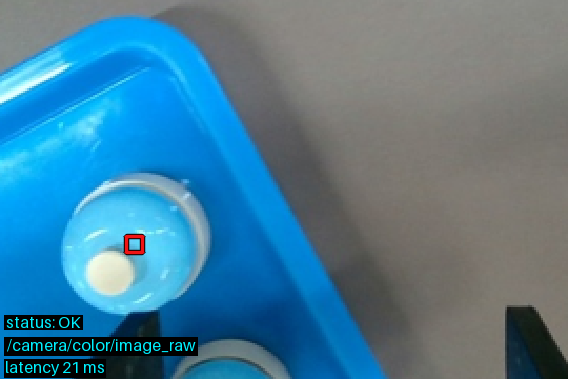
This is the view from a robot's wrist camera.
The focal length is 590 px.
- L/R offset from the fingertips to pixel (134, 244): Left by 89 mm.
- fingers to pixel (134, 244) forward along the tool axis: 84 mm.
